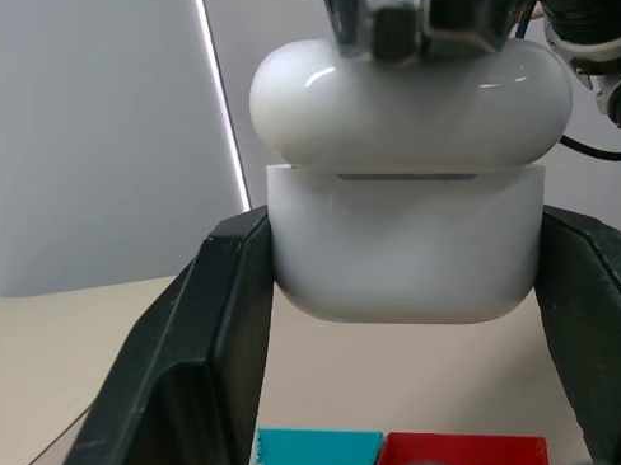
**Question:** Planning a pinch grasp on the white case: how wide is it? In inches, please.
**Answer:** About 1.9 inches

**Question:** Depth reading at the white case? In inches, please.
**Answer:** About 3.2 inches

